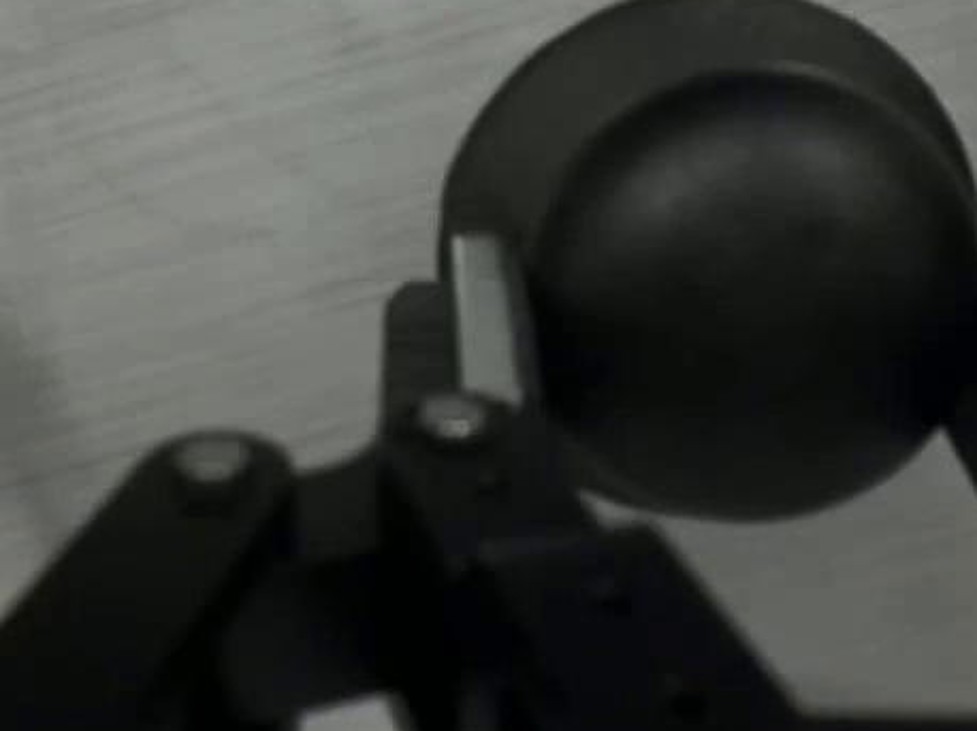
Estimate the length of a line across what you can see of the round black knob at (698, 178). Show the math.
Actual span ≈ 5.6 cm
Edge pixels: (605, 12), (870, 484)
Apparent span = √((870 - 605)² + (484 - 12)²) = 541 px
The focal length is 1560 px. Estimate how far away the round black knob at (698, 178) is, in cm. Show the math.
Depth = focal length · actual span / apparent span = 1560 · 5.6 / 541 = 16.1 cm
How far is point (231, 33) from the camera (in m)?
0.275
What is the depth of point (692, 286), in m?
0.152
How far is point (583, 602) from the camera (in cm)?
9.7
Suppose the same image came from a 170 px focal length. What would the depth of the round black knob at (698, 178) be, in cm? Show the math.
Depth = focal length · actual span / apparent span = 170 · 5.6 / 541 = 1.8 cm
